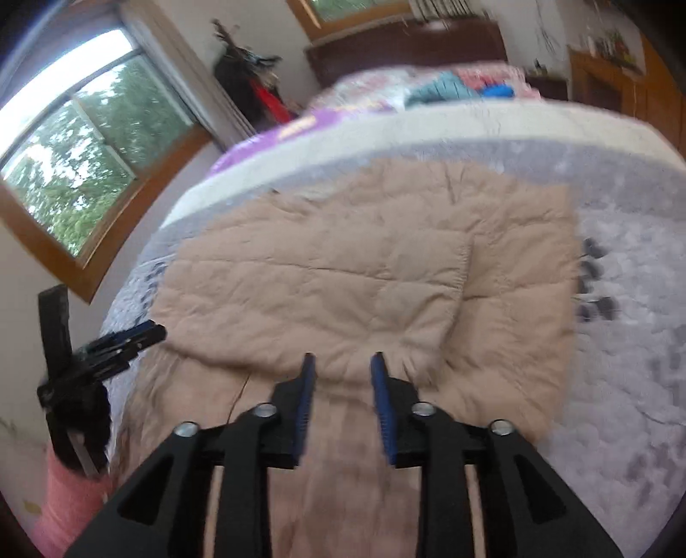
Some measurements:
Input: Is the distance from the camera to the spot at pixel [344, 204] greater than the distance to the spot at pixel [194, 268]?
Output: no
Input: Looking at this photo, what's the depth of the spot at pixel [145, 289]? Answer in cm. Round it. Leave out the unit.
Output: 48
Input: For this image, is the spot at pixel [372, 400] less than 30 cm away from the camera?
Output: yes
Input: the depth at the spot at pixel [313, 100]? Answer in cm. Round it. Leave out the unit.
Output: 197
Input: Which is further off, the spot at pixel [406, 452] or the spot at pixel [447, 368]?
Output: spot at pixel [447, 368]
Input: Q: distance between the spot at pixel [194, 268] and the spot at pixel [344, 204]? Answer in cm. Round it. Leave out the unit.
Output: 24
